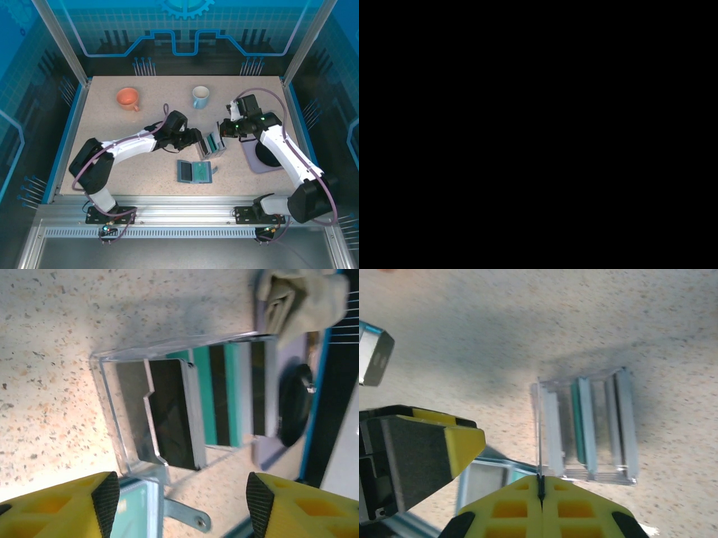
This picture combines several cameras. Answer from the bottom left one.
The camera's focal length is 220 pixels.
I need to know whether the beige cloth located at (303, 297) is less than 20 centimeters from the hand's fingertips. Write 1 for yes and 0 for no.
0

